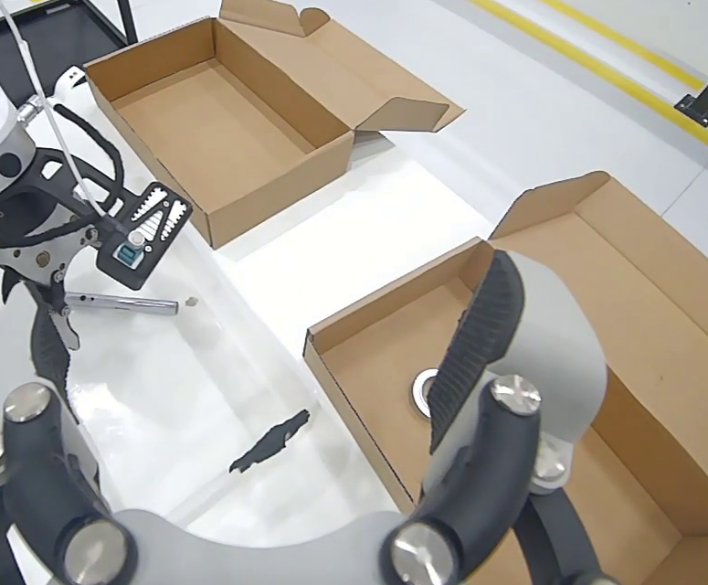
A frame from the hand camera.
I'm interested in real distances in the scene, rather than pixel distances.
### What distance separates the spot at pixel (320,266) from the spot at pixel (240,128)?
24.1 cm.

### How far is the spot at pixel (251,378) from me, looking through this camera?
42.6 cm.

### How far away from the viewer does the spot at pixel (95,337) sit?
41.2 cm.

### What's the depth to the spot at pixel (528,112)?
159.4 cm.

